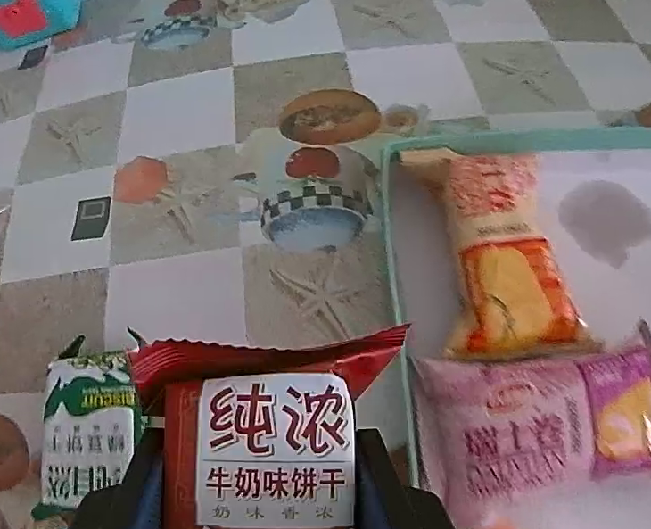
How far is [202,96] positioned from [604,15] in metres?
0.276

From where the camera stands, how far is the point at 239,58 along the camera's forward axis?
311 millimetres

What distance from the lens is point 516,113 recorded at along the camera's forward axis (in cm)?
27.8

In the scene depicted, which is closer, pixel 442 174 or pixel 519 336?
pixel 519 336

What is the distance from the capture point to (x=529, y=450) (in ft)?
0.539

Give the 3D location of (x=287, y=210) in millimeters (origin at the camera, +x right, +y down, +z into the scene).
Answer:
(-18, -25, 258)

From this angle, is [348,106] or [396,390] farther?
[348,106]

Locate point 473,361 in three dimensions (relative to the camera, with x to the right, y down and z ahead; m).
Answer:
(0.054, 0.034, 0.192)

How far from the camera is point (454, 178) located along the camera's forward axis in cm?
21.2

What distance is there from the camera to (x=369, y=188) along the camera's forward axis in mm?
262

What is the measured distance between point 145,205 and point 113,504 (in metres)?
0.205

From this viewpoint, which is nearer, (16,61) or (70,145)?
(70,145)

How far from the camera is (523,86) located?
0.943 ft

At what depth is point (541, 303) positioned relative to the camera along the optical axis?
7.53 inches

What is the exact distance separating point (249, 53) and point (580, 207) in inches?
8.09

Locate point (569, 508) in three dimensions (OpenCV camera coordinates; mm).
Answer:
(100, 93, 187)

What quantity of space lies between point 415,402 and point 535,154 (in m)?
0.125

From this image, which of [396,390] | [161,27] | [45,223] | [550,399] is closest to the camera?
[550,399]

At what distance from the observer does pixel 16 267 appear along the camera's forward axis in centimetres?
25.5

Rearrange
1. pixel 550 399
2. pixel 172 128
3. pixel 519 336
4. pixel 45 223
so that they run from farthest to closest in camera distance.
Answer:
pixel 172 128
pixel 45 223
pixel 519 336
pixel 550 399

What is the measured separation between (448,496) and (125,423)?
121 millimetres

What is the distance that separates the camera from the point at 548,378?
17.4 cm

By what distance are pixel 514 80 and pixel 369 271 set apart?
0.149m
